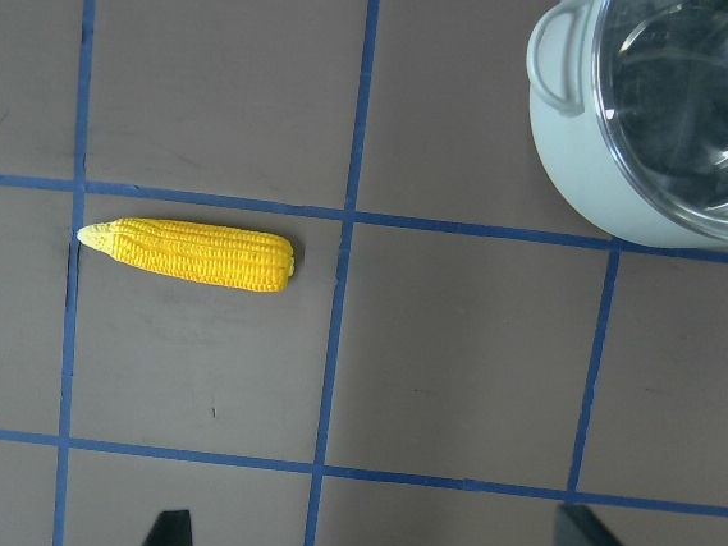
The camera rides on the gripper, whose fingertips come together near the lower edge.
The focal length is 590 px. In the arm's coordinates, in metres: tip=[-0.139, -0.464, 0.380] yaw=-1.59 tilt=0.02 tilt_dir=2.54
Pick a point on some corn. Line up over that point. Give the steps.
Corn: pixel (251, 261)
Spot straight below the gripper: (340, 320)
Offset right in the image ≈ -0.074 m
Offset up in the image ≈ 0.057 m
Image right, in the arm's axes = (cos(yaw), sin(yaw)) = (cos(-1.59), sin(-1.59)) = (-0.019, -1.000)
Image up, in the arm's axes = (-sin(yaw), cos(yaw)) = (1.000, -0.019)
Move = offset right · image right + offset up · image up = -0.074 · (-0.019, -1.000) + 0.057 · (1.000, -0.019) = (0.058, 0.073) m
New position = tip + move = (-0.139, -0.464) + (0.058, 0.073) = (-0.081, -0.391) m
Length of the move = √(0.058² + 0.073²) = 0.093 m
Lined up already (within 0.02 m)? 0.093 ≥ 0.02, so no
